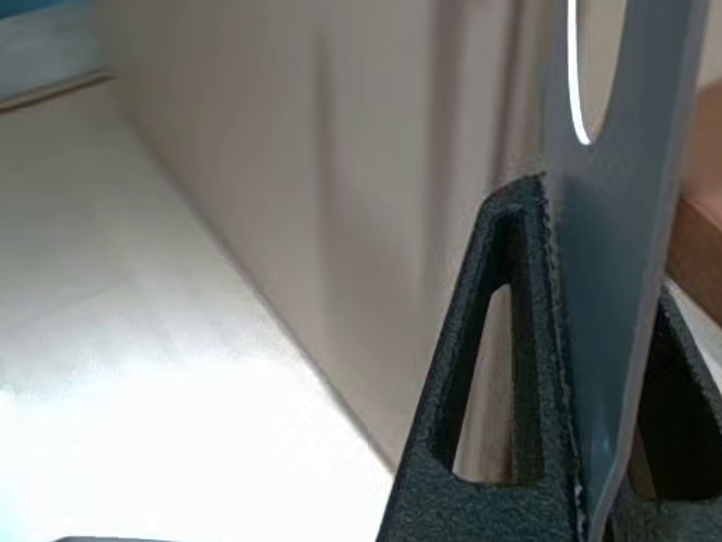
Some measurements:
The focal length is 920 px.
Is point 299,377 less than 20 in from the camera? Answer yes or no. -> No.
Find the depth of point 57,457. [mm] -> 1173 mm.
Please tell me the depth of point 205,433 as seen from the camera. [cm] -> 116.9 cm.
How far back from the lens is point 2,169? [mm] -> 1510 mm.
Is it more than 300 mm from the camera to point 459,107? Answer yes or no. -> Yes.
